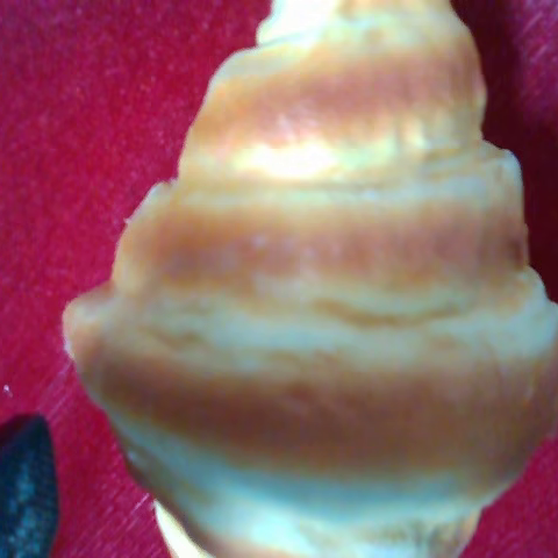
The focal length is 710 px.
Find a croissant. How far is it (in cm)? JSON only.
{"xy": [323, 302], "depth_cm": 9.7}
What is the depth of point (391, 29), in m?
0.10
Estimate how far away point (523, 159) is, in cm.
13.3
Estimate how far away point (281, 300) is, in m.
0.10
